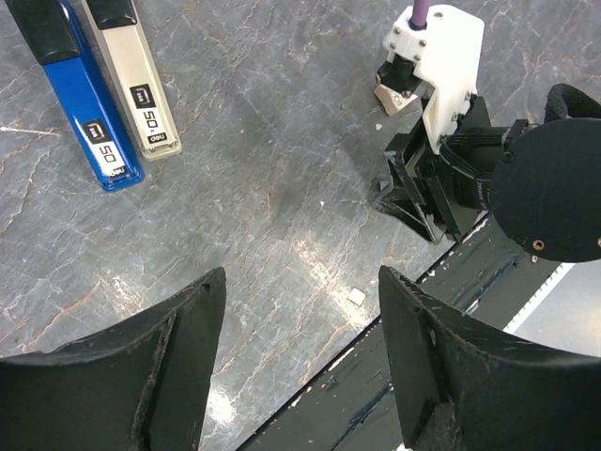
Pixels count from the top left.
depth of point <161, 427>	3.3 in
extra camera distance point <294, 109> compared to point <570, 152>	7.8 in
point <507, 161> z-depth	6.2 in
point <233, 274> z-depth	12.6 in
